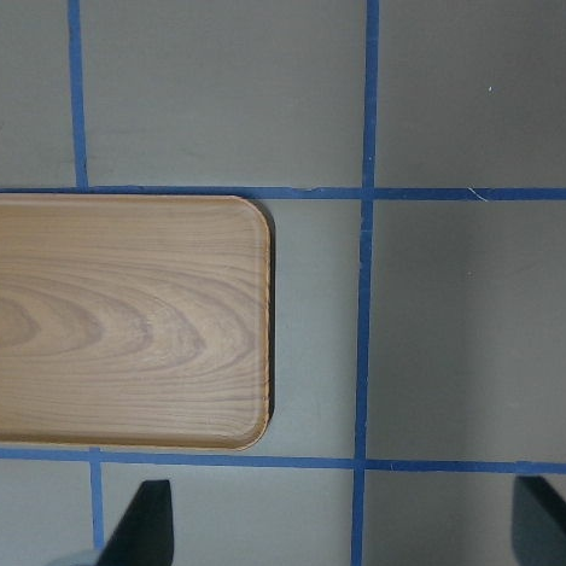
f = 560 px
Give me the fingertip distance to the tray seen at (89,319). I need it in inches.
roughly 15.2 inches

